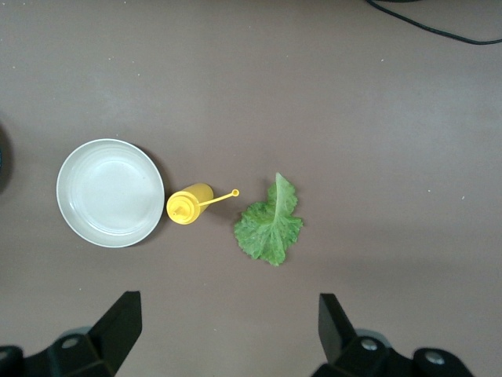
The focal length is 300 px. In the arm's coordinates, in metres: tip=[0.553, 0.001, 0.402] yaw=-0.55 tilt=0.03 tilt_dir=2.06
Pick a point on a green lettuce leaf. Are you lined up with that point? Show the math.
Green lettuce leaf: pixel (267, 229)
Going straight down, the gripper lands at: (251, 200)
Gap right in the picture ≈ 0.029 m
Gap up in the picture ≈ -0.050 m
Picture right, in the arm's axes = (cos(yaw), sin(yaw)) = (cos(-0.55), sin(-0.55)) = (0.853, -0.523)
Picture up, in the arm's axes = (-sin(yaw), cos(yaw)) = (0.523, 0.853)
Move = gap right * picture right + gap up * picture up = 0.029 * (0.853, -0.523) + (-0.050) * (0.523, 0.853) = (-0.001, -0.058) m
Target = tip + move = (0.553, 0.001) + (-0.001, -0.058) = (0.552, -0.057) m
Distance to move = sqrt((-0.001)^2 + (-0.058)^2) = 0.058 m
Lined up (within 0.02 m)? 0.058 >= 0.02, so no
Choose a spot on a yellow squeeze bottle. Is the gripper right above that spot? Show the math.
Yellow squeeze bottle: pixel (187, 203)
Going straight down, the gripper lands at: (251, 200)
Gap right in the picture ≈ -0.083 m
Gap up in the picture ≈ 0.017 m
Picture right, in the arm's axes = (cos(yaw), sin(yaw)) = (cos(-0.55), sin(-0.55)) = (0.853, -0.523)
Picture up, in the arm's axes = (-sin(yaw), cos(yaw)) = (0.523, 0.853)
Move = gap right * picture right + gap up * picture up = -0.083 * (0.853, -0.523) + 0.017 * (0.523, 0.853) = (-0.062, 0.058) m
Target = tip + move = (0.553, 0.001) + (-0.062, 0.058) = (0.491, 0.059) m
Distance to move = sqrt((-0.062)^2 + 0.058^2) = 0.085 m
Lined up (within 0.02 m)? 0.085 >= 0.02, so no
